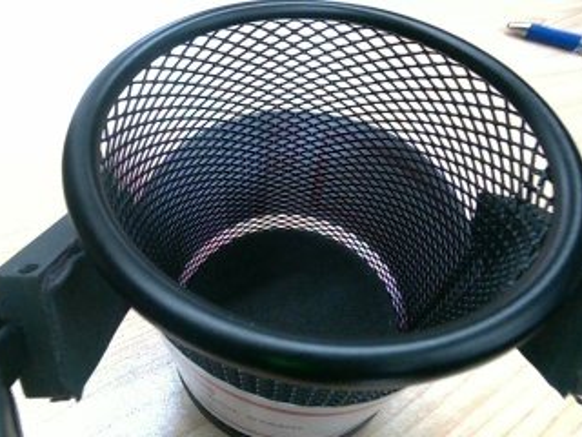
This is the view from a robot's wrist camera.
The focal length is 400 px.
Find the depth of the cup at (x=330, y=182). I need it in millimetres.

151

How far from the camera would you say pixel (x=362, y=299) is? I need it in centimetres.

15.4

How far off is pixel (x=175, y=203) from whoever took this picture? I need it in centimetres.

12.2

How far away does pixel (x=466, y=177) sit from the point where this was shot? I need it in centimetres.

10.6

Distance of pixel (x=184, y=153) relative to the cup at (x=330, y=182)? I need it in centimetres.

5.8

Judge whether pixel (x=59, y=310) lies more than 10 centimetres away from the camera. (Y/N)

N

